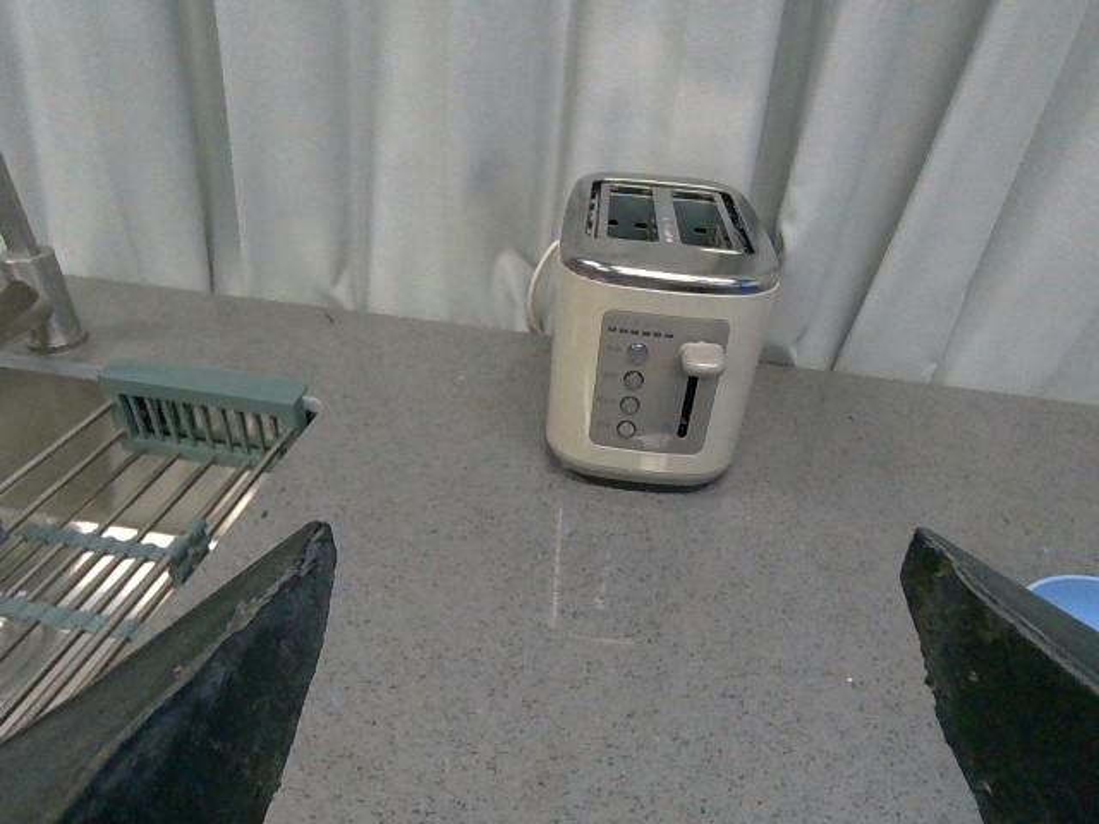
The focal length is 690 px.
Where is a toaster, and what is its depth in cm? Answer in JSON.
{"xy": [670, 265], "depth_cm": 44.2}
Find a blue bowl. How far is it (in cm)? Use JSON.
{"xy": [1074, 593], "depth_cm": 40.8}
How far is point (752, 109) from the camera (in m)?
0.595
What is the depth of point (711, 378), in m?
0.464
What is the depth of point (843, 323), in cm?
70.5
